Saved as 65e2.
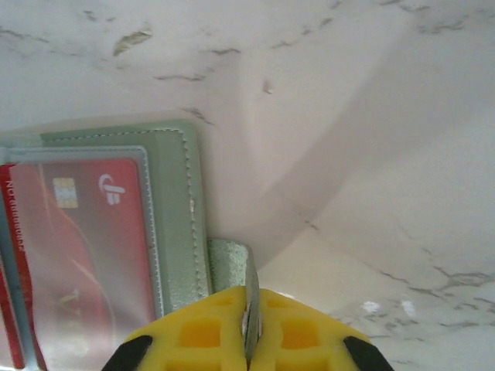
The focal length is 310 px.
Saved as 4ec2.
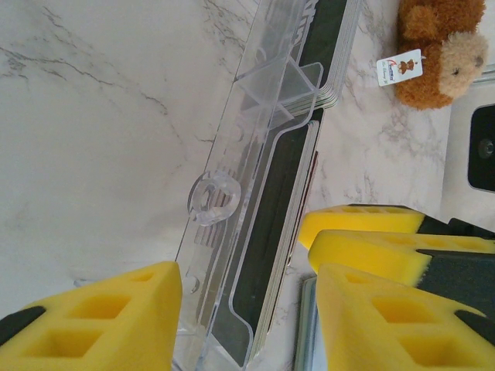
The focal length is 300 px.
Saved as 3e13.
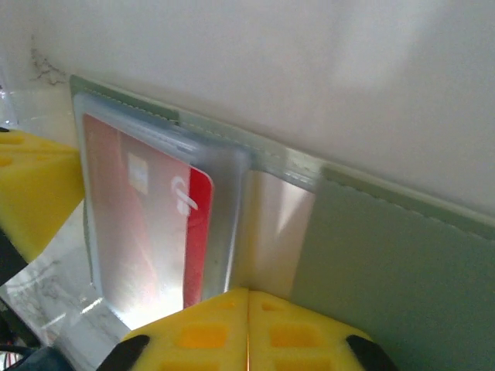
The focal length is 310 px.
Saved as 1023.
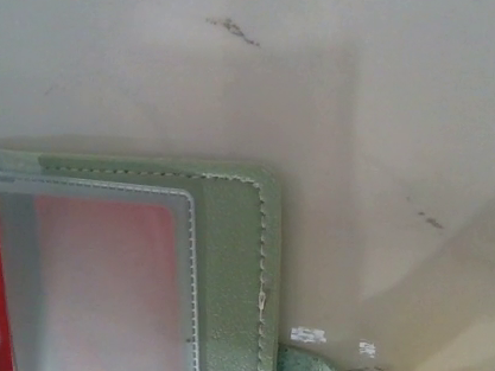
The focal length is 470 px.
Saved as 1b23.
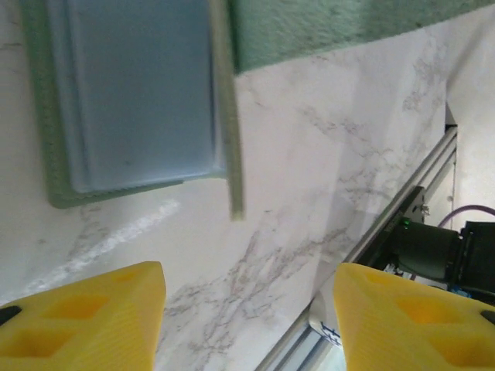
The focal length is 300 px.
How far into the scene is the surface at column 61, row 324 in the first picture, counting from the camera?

4.6 inches.

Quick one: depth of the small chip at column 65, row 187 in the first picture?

4.2 inches.

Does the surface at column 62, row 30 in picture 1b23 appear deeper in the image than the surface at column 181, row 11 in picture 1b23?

No.

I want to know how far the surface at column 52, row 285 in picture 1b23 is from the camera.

4.5 inches.

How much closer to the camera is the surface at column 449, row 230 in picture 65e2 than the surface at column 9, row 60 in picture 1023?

0.9 inches.

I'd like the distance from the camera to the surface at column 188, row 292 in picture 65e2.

4.2 inches.

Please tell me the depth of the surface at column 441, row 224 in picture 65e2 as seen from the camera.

3.5 inches.

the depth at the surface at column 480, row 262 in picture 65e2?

3.5 inches.

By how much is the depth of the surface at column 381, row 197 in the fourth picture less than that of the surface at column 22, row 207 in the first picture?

0.9 inches.

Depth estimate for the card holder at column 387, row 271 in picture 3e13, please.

2.5 inches.

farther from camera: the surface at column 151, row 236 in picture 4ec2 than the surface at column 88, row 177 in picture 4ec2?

Yes.

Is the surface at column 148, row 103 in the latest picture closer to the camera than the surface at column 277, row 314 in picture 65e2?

No.

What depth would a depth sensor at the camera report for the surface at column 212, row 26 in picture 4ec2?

7.6 inches.

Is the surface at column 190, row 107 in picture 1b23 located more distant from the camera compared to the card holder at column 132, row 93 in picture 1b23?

Yes.

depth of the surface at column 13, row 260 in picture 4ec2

5.0 inches.

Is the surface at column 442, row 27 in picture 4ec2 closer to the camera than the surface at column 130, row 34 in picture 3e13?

No.

